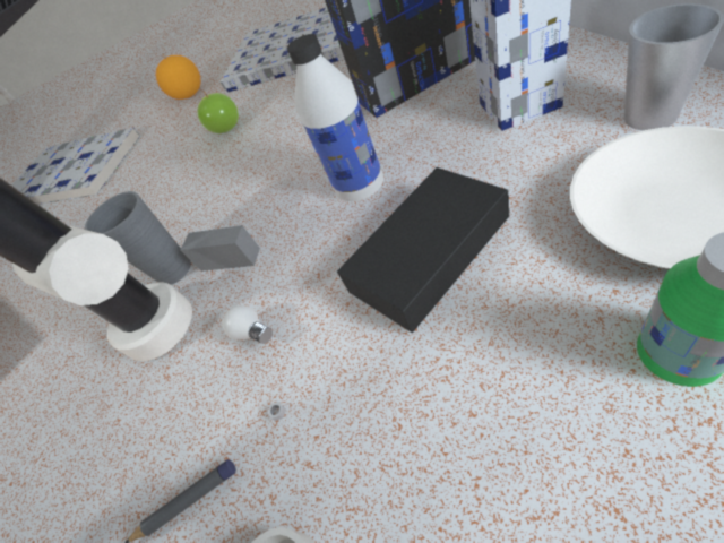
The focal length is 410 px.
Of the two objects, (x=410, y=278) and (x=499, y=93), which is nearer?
(x=410, y=278)

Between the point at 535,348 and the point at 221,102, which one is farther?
the point at 221,102

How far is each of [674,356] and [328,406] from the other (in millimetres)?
248

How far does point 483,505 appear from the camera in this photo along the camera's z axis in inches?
10.68

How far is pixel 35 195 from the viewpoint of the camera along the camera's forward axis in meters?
0.736

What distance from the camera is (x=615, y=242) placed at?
341mm

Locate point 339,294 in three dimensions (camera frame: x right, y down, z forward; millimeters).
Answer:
(-22, 23, 414)

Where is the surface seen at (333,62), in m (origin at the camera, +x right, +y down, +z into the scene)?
(-0.051, -0.372, 0.734)

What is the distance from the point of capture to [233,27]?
102.5 cm

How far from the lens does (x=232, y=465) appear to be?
334 mm

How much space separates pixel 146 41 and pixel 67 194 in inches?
28.36

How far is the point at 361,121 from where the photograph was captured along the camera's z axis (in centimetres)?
43.3

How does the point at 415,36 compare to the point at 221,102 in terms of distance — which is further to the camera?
the point at 221,102

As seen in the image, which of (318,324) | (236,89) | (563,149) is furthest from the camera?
(236,89)

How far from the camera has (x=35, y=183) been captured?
0.766 metres

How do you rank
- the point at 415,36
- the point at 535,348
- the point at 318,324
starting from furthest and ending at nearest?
1. the point at 415,36
2. the point at 318,324
3. the point at 535,348

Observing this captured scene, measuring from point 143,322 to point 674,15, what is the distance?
1.927ft

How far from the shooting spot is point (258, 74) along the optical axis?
76.2cm

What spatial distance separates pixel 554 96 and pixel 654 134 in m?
0.125

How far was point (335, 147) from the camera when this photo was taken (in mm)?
432

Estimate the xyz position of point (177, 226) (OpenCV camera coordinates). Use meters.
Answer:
(-0.258, -0.062, 0.575)

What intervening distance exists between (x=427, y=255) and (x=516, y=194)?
13.5cm

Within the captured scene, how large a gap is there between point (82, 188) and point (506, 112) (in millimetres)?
683
